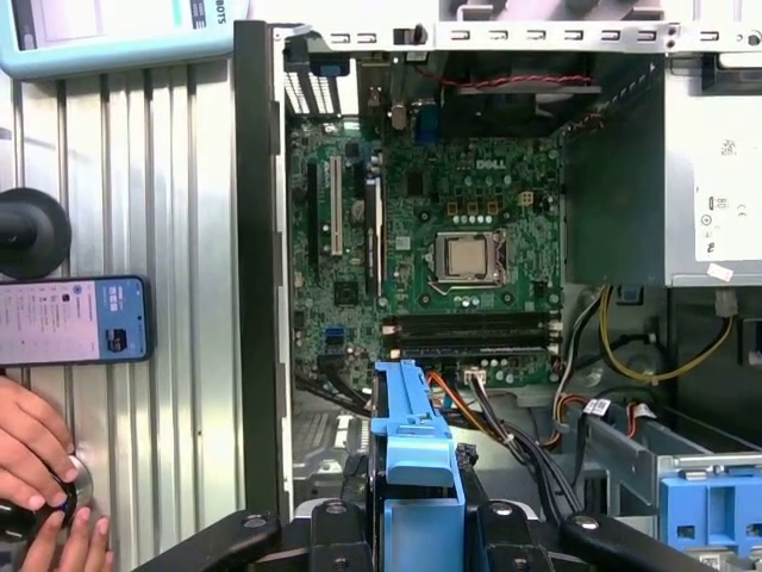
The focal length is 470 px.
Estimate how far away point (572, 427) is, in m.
0.396
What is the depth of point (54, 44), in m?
0.401
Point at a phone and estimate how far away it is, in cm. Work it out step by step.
Position in the image: (62, 321)
Edge pixels: (73, 278), (76, 362)
Size in the image = √((76 - 73)² + (362 - 278)²) = 84 px
Physical size ≈ 7.7 cm
Depth = focal length × physical size / size in the image = 470 × 7.7 / 84 = 43.1 cm
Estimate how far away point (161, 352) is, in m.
0.437
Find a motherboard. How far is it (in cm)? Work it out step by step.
Position in the image: (426, 238)
Edge pixels: (423, 366), (425, 134)
Size in the image = √((425 - 423)² + (366 - 134)²) = 232 px
Physical size ≈ 20.4 cm
Depth = focal length × physical size / size in the image = 470 × 20.4 / 232 = 41.3 cm
